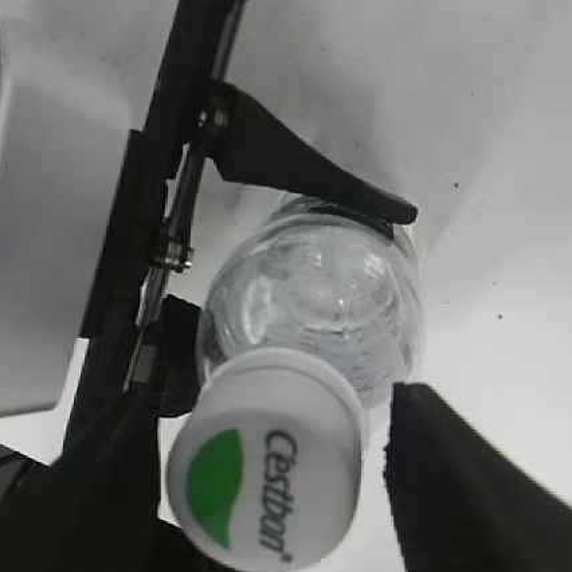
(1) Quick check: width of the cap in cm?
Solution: 2.9 cm, roughly.
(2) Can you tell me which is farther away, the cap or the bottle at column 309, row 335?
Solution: Looks like the bottle.
